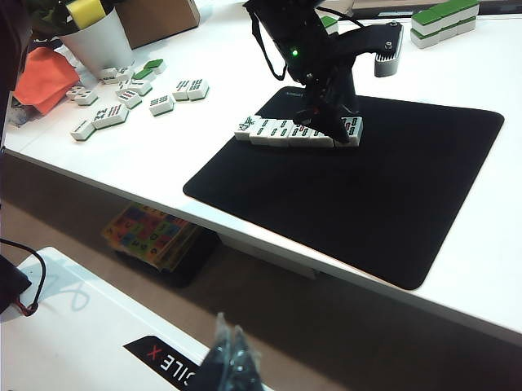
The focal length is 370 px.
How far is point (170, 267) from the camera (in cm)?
132.1
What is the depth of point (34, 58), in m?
0.933
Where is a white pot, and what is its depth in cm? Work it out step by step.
Location: (100, 45)
Edge pixels: (78, 59), (125, 35)
Apparent size = sqrt((125 - 78)^2 + (59 - 35)^2) = 53 px
True size ≈ 13.3 cm
Depth = focal length * true size / apparent size = 370 * 13.3 / 53 = 92.8 cm
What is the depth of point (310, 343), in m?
1.118
